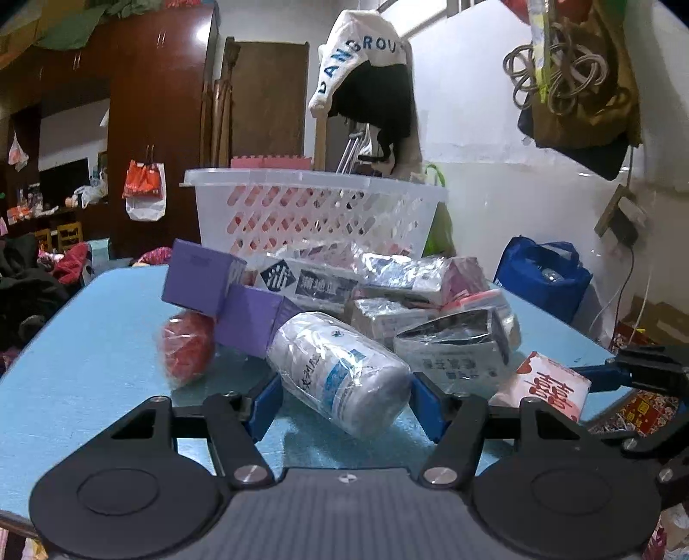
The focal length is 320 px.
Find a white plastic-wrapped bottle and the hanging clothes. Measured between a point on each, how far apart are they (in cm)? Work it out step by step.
White plastic-wrapped bottle: pixel (340, 371), depth ≈ 13.6 cm
Hanging clothes: pixel (370, 81), depth ≈ 114.4 cm
Difference across the image ≈ 101.0 cm
Depth difference = 114.4 − 13.6 = 100.8 cm
Total distance = √(difference across the image² + depth difference²) = √(101.0² + 100.8²) = 142.7 cm
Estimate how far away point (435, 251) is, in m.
1.172
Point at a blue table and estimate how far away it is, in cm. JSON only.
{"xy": [86, 353], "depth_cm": 19.1}
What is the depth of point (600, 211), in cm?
53.5
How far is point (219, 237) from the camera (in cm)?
28.6
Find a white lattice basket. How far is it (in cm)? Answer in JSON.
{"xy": [318, 206], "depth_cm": 29.1}
